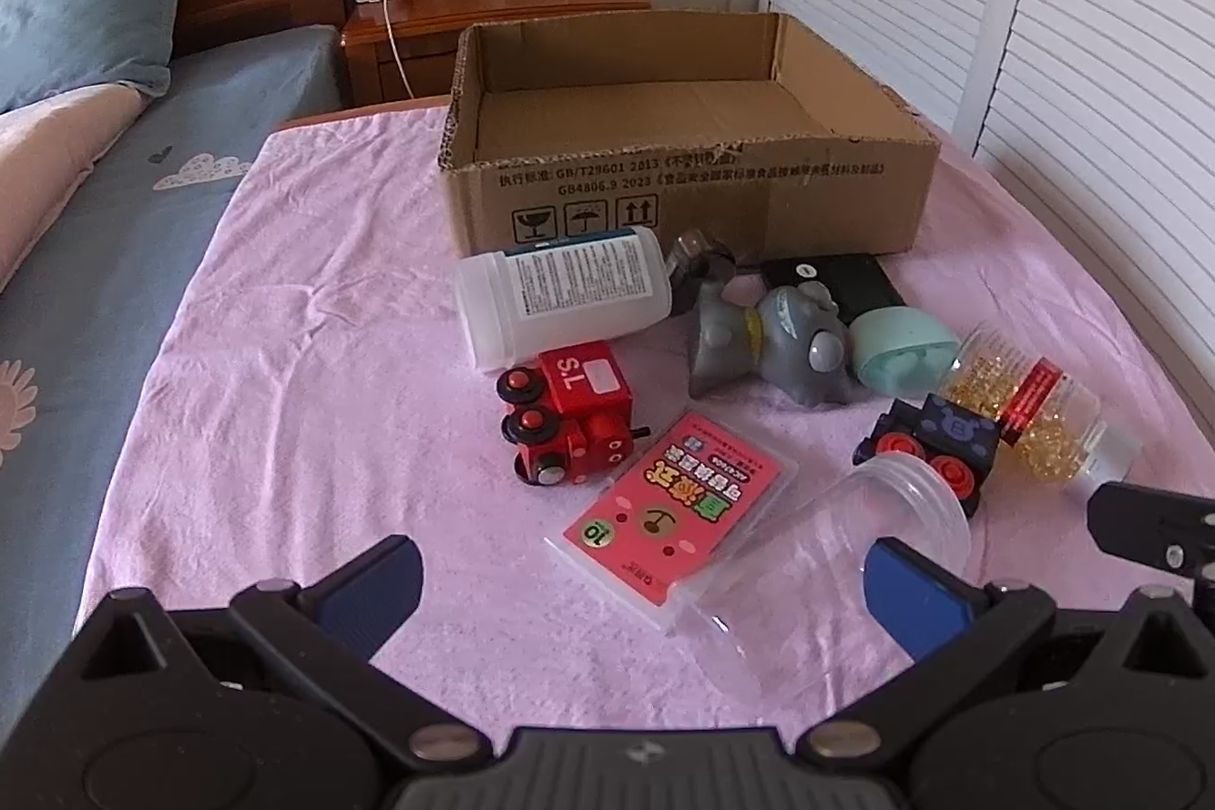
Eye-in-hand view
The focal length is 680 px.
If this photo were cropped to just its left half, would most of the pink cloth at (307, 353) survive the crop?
yes
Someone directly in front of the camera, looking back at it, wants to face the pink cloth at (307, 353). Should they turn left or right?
right
